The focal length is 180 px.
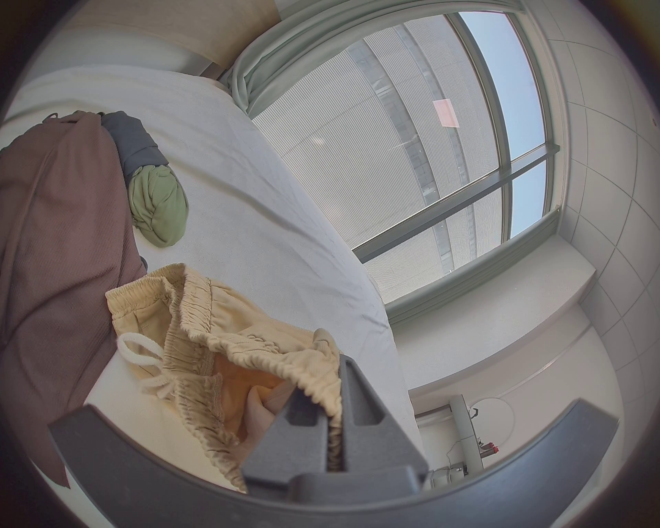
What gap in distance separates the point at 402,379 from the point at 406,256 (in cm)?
103.0

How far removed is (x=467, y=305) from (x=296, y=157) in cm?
225.6

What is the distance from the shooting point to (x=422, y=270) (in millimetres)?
1677

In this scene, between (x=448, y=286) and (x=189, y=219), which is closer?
(x=189, y=219)

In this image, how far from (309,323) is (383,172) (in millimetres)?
1196

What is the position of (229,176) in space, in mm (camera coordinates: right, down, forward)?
(-266, -232, 405)

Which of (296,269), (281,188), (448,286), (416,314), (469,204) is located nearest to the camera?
(296,269)

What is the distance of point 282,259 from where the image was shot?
46.8cm

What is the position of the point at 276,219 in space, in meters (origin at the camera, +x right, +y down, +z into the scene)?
(-0.166, -0.138, 0.533)

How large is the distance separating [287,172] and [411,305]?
172.9 cm

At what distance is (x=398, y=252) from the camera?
1.52 meters

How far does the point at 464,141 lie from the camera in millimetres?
1010

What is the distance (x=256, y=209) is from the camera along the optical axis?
461mm

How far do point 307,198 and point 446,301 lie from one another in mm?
1859

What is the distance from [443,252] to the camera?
1.56 m

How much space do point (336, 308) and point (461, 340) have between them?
181.2cm

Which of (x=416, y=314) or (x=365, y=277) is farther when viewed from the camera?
(x=416, y=314)

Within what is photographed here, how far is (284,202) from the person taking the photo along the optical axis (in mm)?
664

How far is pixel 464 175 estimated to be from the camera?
1.19m

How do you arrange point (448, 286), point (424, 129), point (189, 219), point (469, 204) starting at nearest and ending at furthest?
point (189, 219) < point (424, 129) < point (469, 204) < point (448, 286)

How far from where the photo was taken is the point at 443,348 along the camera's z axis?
1625 millimetres

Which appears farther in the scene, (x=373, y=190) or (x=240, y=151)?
(x=373, y=190)

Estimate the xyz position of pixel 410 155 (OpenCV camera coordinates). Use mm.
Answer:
(583, -791, 1107)
